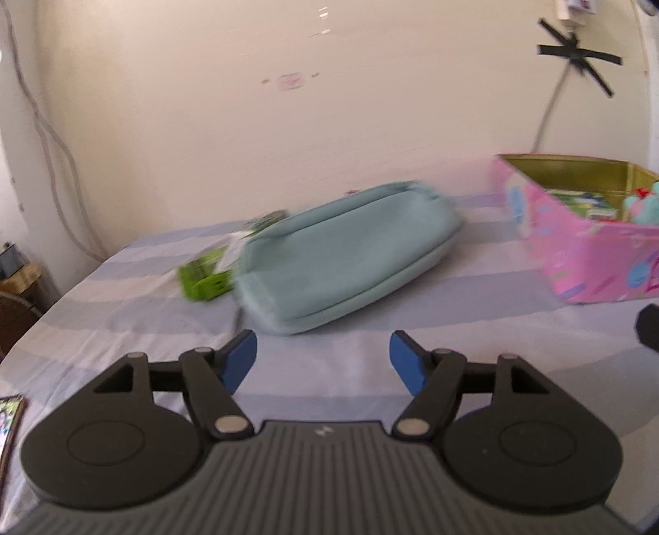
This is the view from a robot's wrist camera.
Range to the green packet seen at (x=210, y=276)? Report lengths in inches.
Approximately 11 in
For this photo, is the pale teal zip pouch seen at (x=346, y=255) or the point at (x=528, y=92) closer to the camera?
The pale teal zip pouch seen at (x=346, y=255)
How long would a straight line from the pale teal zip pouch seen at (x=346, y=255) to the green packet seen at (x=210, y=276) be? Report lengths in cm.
Approximately 14 cm
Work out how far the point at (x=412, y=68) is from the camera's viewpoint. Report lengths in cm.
Approximately 36 cm
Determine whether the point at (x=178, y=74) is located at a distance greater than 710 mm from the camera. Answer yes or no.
No
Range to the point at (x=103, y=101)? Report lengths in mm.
Approximately 397 mm
